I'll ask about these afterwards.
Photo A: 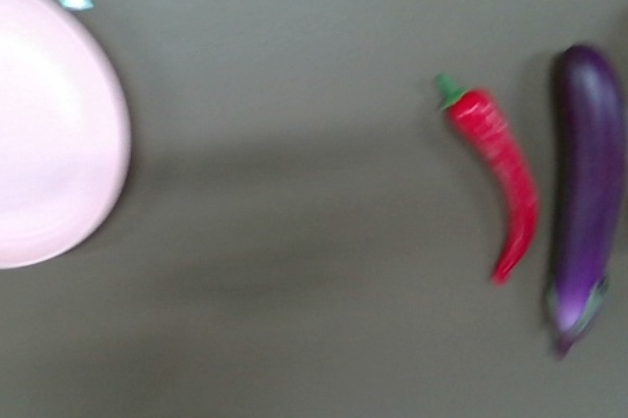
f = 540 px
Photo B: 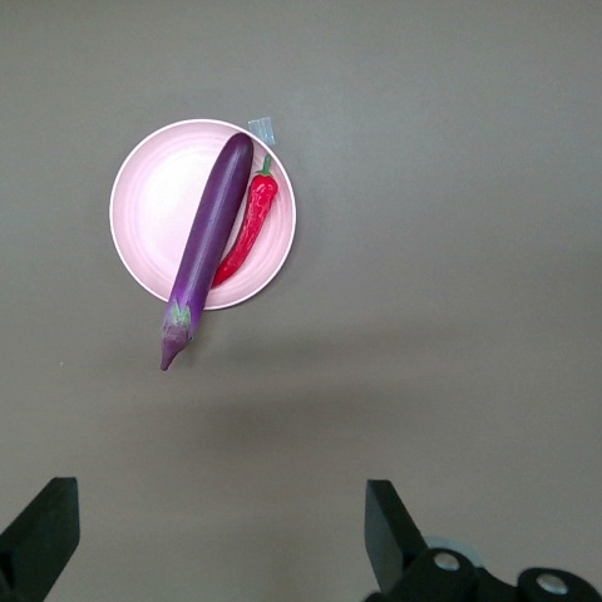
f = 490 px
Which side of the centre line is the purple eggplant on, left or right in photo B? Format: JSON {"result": "left"}
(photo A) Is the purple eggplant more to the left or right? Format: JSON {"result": "right"}
